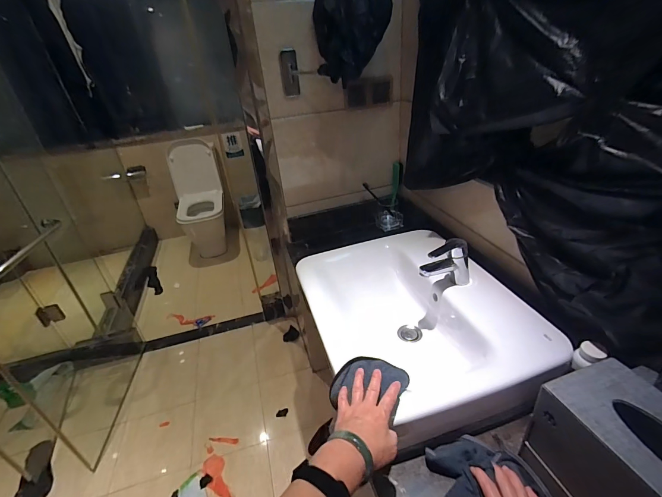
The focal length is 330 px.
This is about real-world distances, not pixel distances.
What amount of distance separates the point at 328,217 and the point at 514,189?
69.6 cm

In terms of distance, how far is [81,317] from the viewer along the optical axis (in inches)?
72.33

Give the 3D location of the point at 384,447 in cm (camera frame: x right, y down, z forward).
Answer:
(7.1, 26.5, 44.3)

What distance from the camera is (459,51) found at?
66.3 cm

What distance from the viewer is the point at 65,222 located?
151.7 centimetres

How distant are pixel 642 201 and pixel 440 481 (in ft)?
1.678

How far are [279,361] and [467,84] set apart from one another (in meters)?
1.491

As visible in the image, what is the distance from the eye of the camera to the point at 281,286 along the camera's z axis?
6.445ft

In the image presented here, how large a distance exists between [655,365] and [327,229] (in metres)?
0.941

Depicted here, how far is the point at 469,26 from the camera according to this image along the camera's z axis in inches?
25.10

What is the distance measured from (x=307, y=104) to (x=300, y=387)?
123.1 centimetres

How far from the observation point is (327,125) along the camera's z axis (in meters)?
1.123

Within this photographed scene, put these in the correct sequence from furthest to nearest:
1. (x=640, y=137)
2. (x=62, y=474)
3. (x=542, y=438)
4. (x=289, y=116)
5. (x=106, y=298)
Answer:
1. (x=106, y=298)
2. (x=62, y=474)
3. (x=289, y=116)
4. (x=542, y=438)
5. (x=640, y=137)

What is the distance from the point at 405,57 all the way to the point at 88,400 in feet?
6.626

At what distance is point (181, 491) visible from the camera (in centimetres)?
122.0

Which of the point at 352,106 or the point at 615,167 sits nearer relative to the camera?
the point at 615,167

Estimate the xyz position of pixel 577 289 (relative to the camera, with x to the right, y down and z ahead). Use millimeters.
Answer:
(441, 73, 597)

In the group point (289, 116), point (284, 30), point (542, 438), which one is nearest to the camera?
point (542, 438)

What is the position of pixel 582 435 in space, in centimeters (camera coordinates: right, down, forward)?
(30.4, 22.5, 40.2)

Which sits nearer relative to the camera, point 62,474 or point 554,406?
point 554,406

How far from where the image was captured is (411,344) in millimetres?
853

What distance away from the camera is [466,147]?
0.793 meters

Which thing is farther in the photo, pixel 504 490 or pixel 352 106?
pixel 352 106
